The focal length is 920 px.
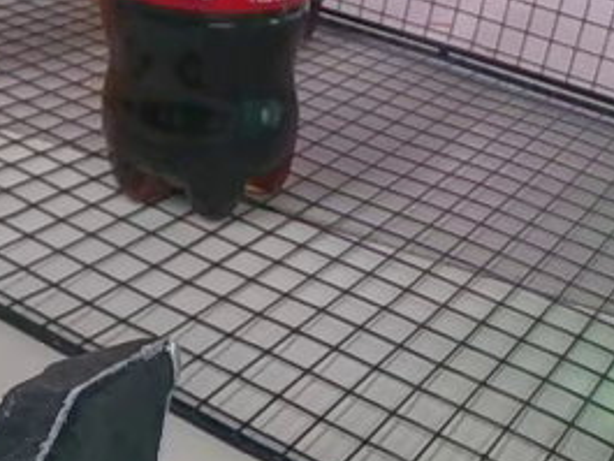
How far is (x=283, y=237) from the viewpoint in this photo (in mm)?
314

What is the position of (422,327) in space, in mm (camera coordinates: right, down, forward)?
(35, 29, 274)

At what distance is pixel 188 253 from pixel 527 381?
11.5 centimetres

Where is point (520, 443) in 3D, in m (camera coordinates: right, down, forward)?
(0.056, 0.056, 0.233)

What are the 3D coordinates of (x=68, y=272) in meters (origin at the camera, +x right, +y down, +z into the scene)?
(-0.070, 0.013, 0.281)

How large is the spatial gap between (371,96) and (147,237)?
165mm

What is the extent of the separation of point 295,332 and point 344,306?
0.021m

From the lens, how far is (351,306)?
28.0cm

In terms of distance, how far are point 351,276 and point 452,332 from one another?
0.131 feet

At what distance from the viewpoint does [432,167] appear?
0.370 meters

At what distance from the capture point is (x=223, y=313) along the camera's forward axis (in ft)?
0.888

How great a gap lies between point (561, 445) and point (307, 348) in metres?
0.075

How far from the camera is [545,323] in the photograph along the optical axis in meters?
0.281

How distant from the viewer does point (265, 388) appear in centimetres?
24.0

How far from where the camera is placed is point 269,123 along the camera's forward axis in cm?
31.1

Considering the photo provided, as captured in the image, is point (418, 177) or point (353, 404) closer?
point (353, 404)

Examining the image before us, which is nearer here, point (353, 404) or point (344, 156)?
point (353, 404)

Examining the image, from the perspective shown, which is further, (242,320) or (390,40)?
(390,40)

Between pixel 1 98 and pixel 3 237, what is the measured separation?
0.365 ft

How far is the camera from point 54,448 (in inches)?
2.87

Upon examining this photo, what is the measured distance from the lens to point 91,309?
0.869 ft
